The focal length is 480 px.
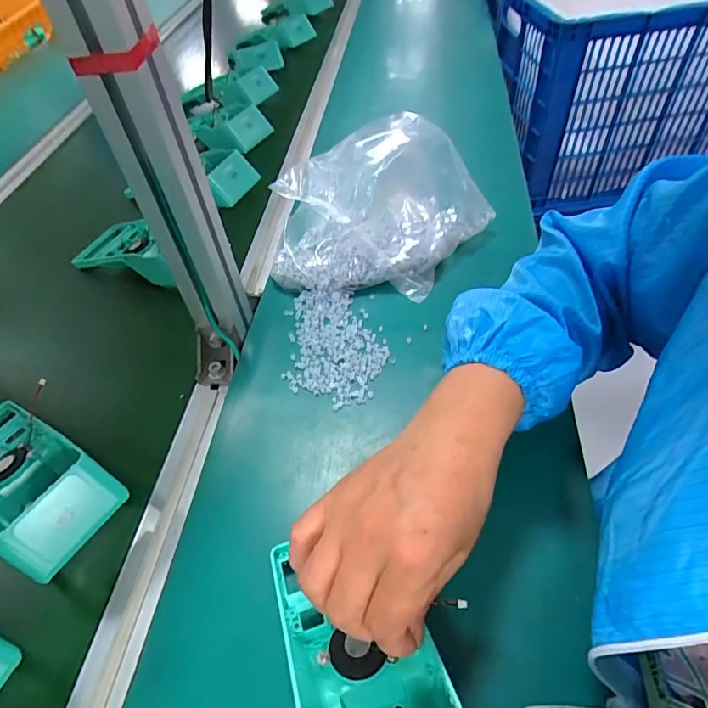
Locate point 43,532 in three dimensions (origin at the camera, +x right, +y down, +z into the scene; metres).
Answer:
(-0.213, 0.122, 0.329)

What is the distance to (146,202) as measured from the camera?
351 mm

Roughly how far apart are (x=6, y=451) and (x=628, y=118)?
1.21 m

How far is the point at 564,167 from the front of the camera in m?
1.08

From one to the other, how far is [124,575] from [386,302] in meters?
0.33

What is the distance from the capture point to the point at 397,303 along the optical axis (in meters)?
0.50

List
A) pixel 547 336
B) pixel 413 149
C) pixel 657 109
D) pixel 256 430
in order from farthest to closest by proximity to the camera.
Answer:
pixel 657 109 → pixel 413 149 → pixel 256 430 → pixel 547 336

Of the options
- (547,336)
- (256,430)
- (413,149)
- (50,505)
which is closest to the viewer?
(547,336)

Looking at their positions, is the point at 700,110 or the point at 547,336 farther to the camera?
the point at 700,110

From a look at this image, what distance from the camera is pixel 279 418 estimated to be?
416mm

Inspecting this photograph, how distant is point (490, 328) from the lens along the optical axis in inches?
12.20

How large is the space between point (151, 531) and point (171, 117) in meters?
0.30

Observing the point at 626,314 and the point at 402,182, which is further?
the point at 402,182

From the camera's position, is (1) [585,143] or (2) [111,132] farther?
(1) [585,143]

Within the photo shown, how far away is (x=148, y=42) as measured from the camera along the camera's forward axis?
0.29m

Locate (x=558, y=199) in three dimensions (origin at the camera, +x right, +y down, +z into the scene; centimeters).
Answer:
(49.6, -37.6, 116.6)

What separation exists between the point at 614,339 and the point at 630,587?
19.8cm

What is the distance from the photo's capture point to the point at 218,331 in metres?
0.44

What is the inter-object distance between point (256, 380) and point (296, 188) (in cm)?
22.3

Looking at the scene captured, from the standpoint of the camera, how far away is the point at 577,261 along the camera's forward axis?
33.4 cm

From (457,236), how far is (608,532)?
0.37 metres

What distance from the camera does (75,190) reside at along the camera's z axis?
615 millimetres

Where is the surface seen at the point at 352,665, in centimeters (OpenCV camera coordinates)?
(-0.1, 17.9, 27.6)
